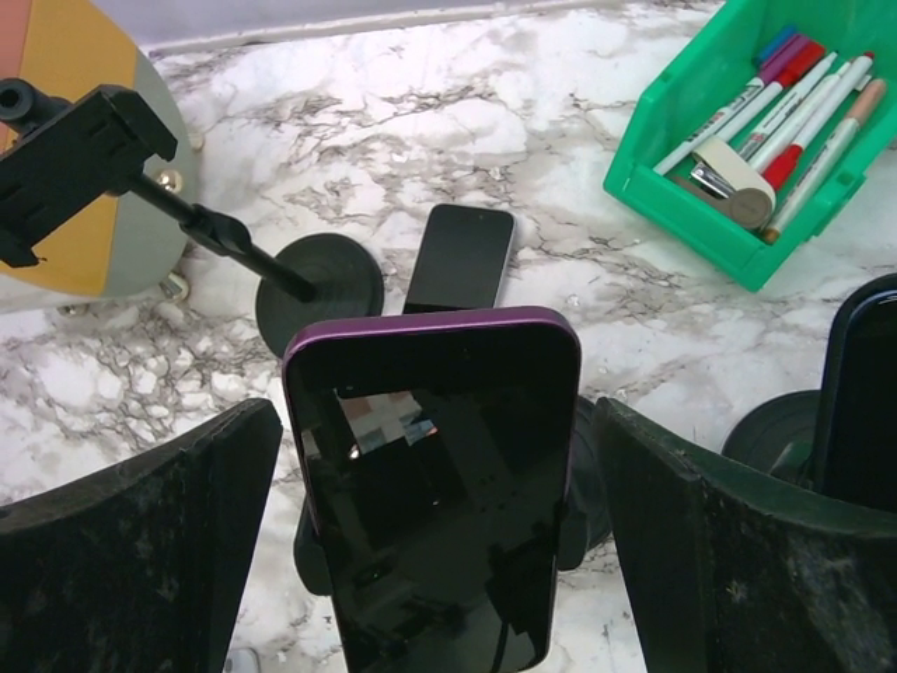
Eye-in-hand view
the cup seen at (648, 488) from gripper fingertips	no cup in view
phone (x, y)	(430, 477)
